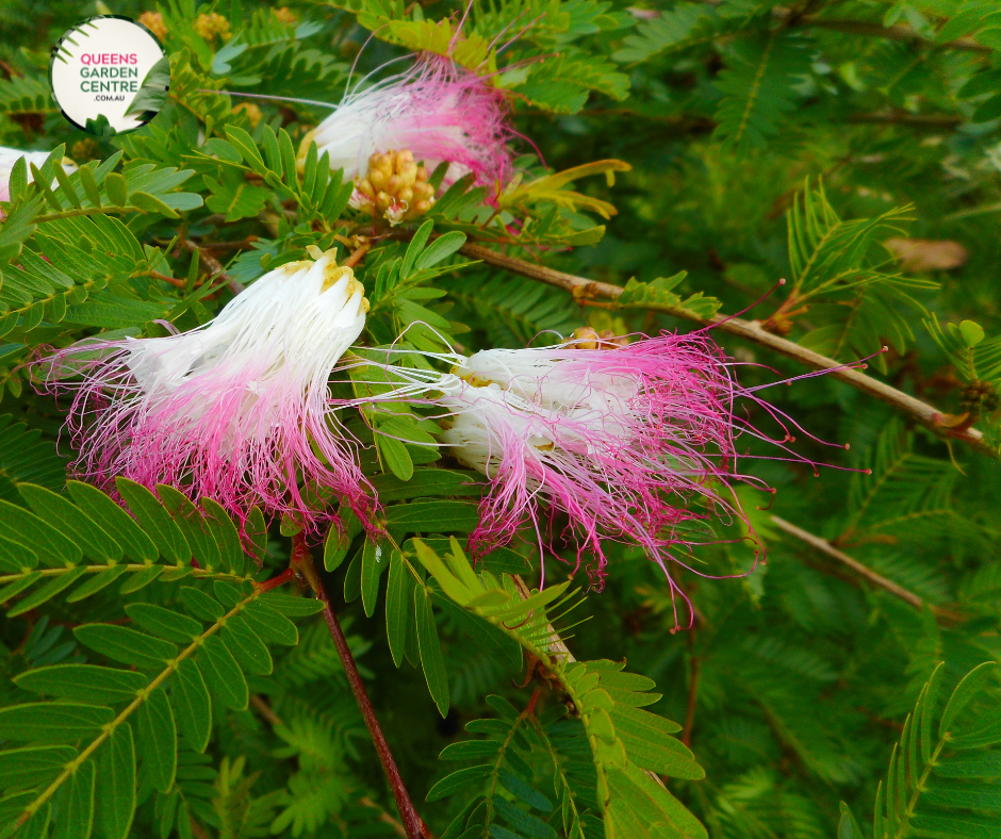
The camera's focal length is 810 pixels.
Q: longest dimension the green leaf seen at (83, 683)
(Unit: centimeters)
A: Around 1.1 cm long.
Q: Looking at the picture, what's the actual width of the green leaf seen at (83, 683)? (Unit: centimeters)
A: Close to 0.3 cm.
